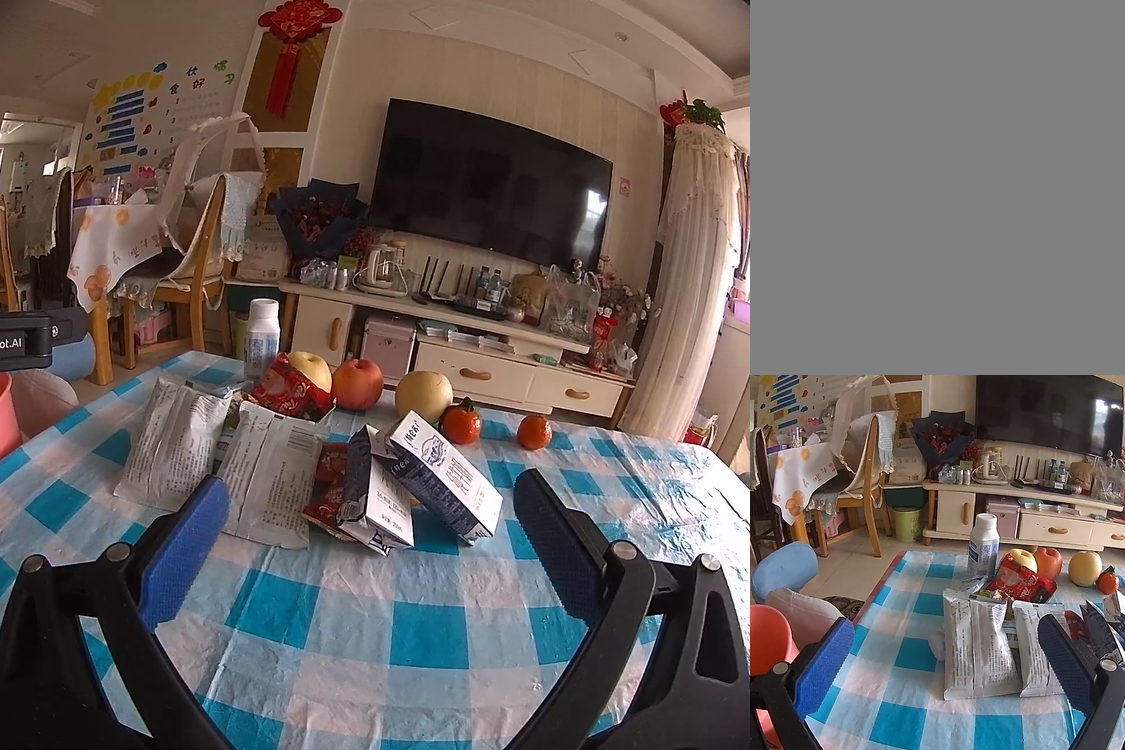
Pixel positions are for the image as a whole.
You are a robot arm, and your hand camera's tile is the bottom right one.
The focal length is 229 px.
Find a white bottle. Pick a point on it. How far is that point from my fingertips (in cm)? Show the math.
Where the fingertips would meet: at (947, 614), depth ≈ 13.1 cm
White bottle: at (983, 547), depth ≈ 41.9 cm
Forward = object depth − fingertip depth = 41.9 − 13.1 = 28.8 cm
Right of the fingertips ≈ 6.7 cm
Down from the fingertips ≈ -4.8 cm
Straight-line distance = √(forward² + right² + down²) = √(28.8² + 6.7² + (-4.8)²) = 30.0 cm
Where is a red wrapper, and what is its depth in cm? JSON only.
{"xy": [1020, 584], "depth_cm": 38.5}
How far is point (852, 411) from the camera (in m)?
1.457
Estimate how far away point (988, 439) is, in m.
1.471
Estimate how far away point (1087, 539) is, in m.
1.421
